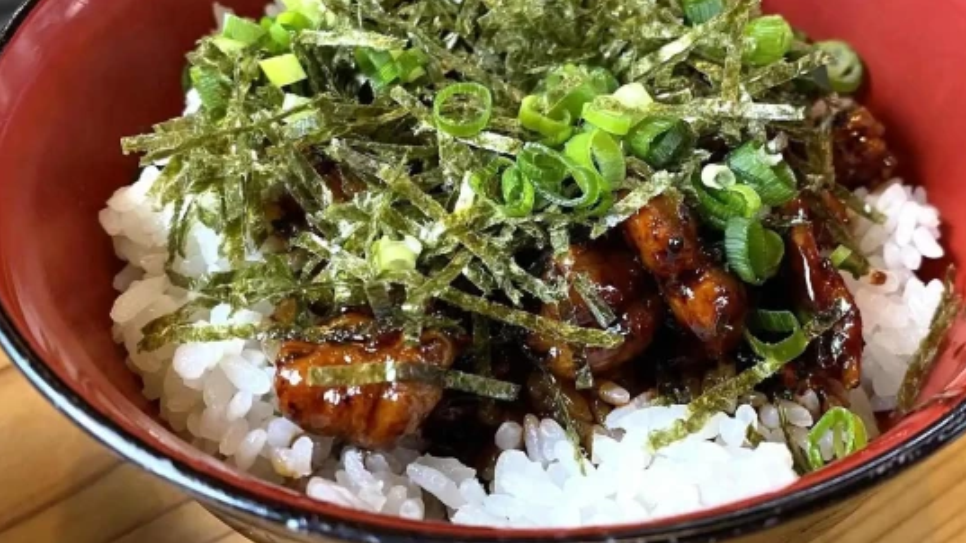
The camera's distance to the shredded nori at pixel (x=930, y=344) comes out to 19.5 centimetres.
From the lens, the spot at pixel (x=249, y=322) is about 18.8 centimetres away.
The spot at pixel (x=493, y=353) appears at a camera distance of 18.8 centimetres.
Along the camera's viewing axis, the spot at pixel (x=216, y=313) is 19.1 centimetres out.
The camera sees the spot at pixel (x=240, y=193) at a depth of 19.3 centimetres.
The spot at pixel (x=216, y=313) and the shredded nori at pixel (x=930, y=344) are 8.7 centimetres apart.
